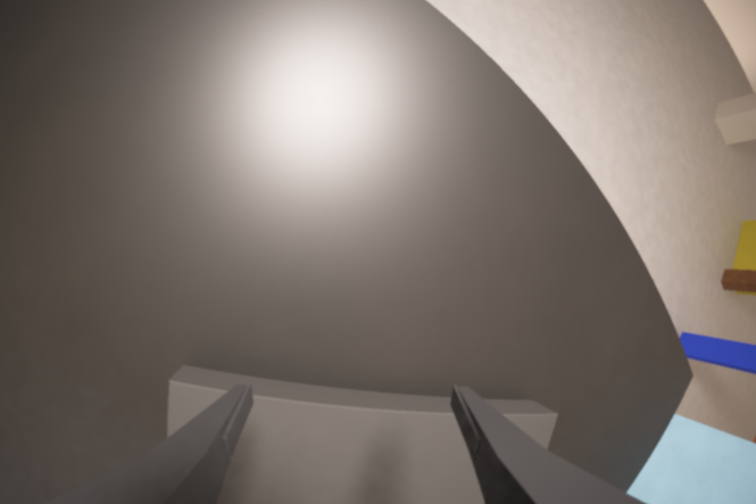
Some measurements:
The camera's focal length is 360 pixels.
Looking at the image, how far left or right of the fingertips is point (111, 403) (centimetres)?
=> 15.5 cm left.
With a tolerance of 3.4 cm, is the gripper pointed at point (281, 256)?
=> No.
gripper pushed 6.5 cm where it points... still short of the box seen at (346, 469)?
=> No.
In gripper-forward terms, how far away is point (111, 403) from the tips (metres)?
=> ~0.054 m.
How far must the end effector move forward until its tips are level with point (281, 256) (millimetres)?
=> ~97 mm.
